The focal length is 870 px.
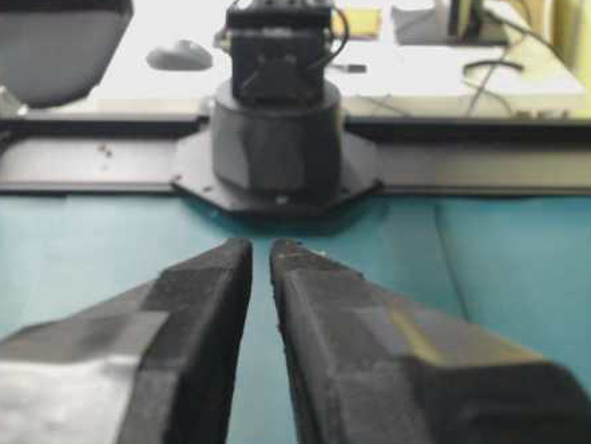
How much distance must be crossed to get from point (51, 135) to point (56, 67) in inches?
32.79

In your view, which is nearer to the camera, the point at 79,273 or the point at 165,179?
the point at 79,273

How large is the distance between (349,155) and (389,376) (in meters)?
0.763

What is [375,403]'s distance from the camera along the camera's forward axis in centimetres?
7.8

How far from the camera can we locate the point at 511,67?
119.4cm

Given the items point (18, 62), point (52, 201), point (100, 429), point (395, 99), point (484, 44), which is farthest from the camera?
point (18, 62)

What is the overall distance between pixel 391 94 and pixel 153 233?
0.462 metres

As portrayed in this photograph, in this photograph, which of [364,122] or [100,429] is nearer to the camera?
[100,429]

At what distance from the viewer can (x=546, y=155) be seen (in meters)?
0.898

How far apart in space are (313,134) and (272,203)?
0.071 m

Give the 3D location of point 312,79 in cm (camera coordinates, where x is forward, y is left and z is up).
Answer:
(70.0, -1.3, 11.4)

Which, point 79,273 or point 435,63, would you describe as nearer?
point 79,273

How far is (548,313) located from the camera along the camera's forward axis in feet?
2.149

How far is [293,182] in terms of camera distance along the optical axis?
2.452ft

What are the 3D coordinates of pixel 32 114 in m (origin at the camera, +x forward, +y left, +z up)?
(0.935, 0.284, 0.116)

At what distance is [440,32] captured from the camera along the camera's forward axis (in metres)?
1.310

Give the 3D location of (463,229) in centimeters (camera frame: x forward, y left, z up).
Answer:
(76.0, -14.6, -0.6)

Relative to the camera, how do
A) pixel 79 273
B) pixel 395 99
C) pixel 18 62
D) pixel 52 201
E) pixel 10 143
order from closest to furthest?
pixel 79 273 → pixel 52 201 → pixel 10 143 → pixel 395 99 → pixel 18 62

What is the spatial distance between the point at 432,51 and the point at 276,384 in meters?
0.783

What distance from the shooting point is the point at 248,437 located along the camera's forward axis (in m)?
0.538

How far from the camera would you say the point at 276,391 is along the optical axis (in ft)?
1.884

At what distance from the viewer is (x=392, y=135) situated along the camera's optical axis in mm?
920

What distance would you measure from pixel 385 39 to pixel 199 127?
469 mm
